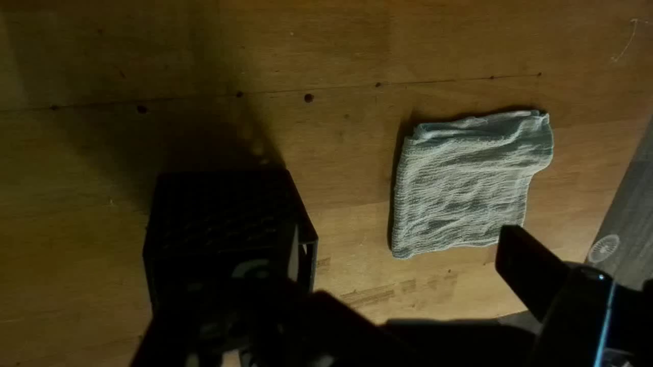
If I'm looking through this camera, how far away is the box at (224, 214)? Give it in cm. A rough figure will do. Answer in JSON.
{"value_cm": 32}

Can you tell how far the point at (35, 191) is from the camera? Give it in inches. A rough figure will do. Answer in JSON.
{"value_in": 14}

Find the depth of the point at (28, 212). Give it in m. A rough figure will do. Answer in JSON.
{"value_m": 0.37}

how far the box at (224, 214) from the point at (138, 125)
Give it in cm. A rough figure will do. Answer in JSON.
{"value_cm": 13}

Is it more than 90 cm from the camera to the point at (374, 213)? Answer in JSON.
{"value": false}

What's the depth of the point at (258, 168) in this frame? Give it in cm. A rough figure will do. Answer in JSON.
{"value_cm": 41}

